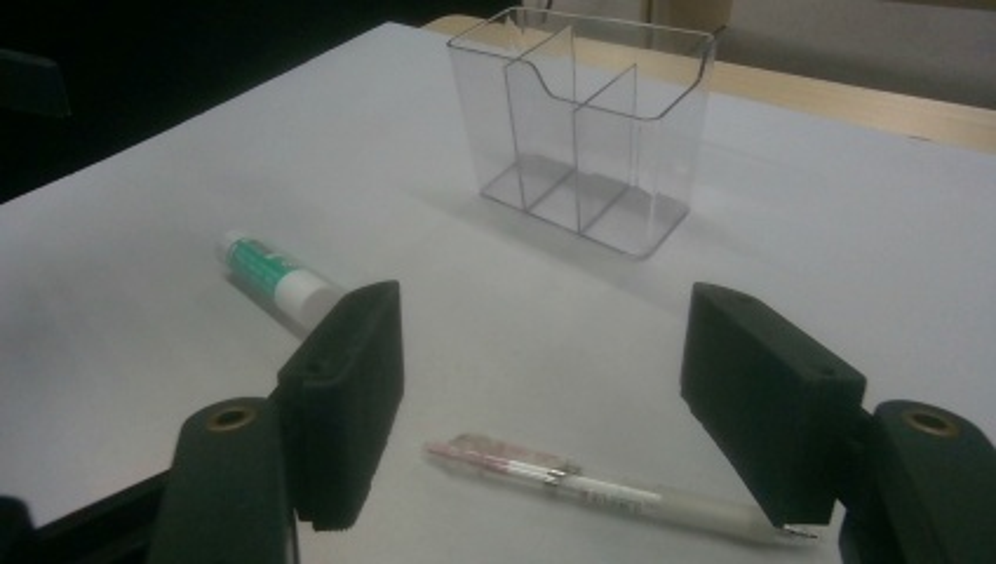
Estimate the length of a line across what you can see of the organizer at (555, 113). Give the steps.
Real size ≈ 13.0 cm
Opposite edges: (465, 115), (695, 148)
Apparent size = sqrt((695 - 465)^2 + (148 - 115)^2) = 232 px
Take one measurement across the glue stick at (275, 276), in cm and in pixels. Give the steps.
Real size ≈ 2.6 cm
Opposite edges: (263, 296), (288, 256)
Apparent size = sqrt((288 - 263)^2 + (296 - 256)^2) = 47 px
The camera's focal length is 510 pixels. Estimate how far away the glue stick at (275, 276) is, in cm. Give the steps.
Depth = focal length * real size / apparent size = 510 * 2.6 / 47 = 28.2 cm
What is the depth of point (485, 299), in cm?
28.1
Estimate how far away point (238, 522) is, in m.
0.049
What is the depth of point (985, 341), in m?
0.222
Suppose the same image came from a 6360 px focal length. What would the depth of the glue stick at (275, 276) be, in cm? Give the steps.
Depth = focal length * real size / apparent size = 6360 * 2.6 / 47 = 351.8 cm
